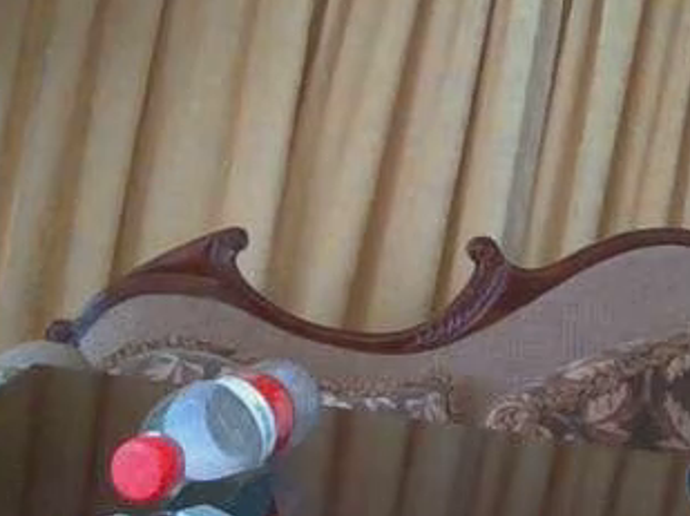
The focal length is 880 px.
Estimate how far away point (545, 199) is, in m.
2.610
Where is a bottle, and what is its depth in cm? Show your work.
Location: (215, 430)
Opposite edges: (197, 383), (229, 474)
Span in the image = sqrt((229 - 197)^2 + (474 - 383)^2) = 96 px
Actual span ≈ 5.6 cm
Depth = focal length * actual span / span in the image = 880 * 5.6 / 96 = 51.3 cm
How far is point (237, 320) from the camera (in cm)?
187.6
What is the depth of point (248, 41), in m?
2.395
